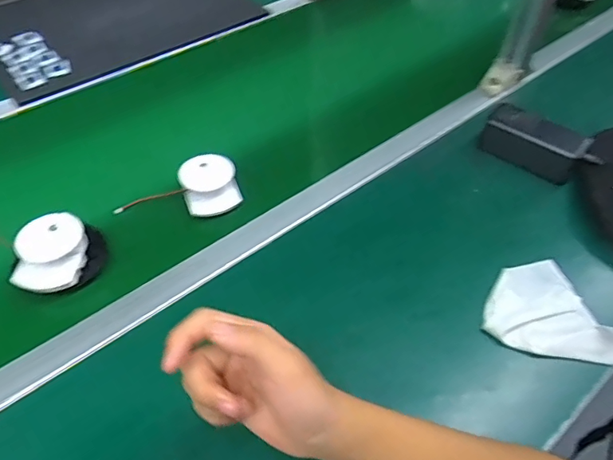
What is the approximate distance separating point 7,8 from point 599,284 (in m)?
1.078

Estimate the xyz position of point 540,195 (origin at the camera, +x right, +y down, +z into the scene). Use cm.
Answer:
(29.6, -4.3, 61.8)

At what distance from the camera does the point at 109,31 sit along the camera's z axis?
1.024 m

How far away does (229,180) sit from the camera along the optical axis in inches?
24.26

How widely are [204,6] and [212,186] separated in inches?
22.75

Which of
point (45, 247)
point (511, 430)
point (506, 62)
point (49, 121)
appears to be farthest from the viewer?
point (49, 121)

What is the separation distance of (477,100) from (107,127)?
0.641 m

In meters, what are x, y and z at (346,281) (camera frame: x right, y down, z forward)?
(0.044, 0.057, 0.534)

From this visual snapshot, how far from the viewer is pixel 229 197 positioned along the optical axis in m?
0.607

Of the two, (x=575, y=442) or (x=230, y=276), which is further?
(x=575, y=442)

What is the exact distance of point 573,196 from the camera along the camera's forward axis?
59.9 centimetres

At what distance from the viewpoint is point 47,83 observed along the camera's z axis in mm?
780

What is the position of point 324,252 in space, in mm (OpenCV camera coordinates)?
(20, 25, 545)

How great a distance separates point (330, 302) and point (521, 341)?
200 mm

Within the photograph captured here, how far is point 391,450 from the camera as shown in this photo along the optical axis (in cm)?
34.1

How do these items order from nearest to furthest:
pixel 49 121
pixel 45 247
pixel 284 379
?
pixel 284 379, pixel 45 247, pixel 49 121

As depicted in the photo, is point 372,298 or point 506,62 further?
point 506,62

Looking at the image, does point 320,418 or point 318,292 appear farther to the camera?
point 318,292

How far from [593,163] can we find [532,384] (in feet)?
1.066

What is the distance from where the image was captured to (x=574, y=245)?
1.947 ft

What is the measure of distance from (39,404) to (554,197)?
60.8 centimetres

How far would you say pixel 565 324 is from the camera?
20.09 inches

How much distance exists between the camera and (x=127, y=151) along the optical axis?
915 mm
